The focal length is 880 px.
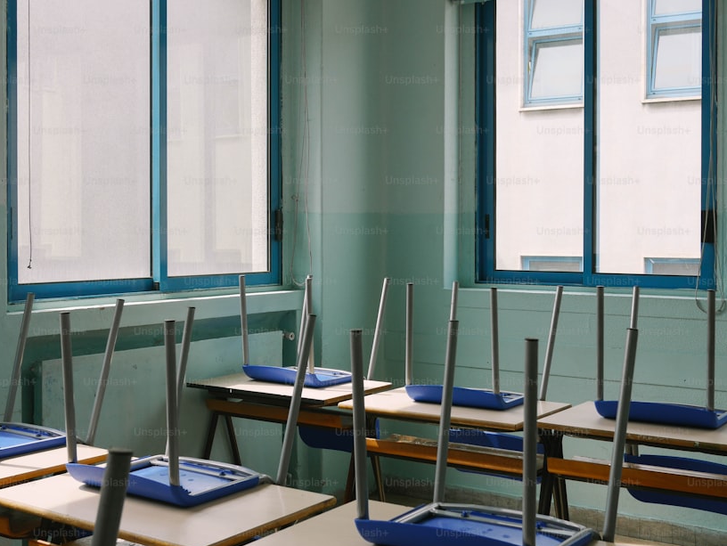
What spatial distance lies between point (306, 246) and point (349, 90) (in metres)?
0.81

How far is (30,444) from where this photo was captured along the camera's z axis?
2284 mm

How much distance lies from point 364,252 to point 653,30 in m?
1.69

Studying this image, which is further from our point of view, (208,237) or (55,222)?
(208,237)

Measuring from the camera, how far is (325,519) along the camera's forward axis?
1727mm

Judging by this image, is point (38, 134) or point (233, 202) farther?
point (233, 202)

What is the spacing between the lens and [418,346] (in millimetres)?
4362

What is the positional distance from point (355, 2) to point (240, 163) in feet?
3.40

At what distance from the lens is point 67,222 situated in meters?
3.18

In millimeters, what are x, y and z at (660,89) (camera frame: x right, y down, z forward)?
(1312, -811, 3868)

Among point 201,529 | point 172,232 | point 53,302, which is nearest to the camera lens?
point 201,529

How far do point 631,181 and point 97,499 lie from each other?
290cm

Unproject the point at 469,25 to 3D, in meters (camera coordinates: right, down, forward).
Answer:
(0.53, -1.24, 4.36)

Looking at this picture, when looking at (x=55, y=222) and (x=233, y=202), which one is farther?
(x=233, y=202)

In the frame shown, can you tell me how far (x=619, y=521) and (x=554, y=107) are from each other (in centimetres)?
191

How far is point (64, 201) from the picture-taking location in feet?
10.4

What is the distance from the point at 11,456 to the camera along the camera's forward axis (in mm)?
2237

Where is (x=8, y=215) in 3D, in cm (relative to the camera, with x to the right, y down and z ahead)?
(-119, -19, 293)

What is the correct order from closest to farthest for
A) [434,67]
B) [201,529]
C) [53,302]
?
[201,529], [53,302], [434,67]

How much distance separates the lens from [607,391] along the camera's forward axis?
12.5 feet

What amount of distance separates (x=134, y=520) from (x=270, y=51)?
9.32 feet

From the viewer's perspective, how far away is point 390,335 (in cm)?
441

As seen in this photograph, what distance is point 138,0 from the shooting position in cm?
346
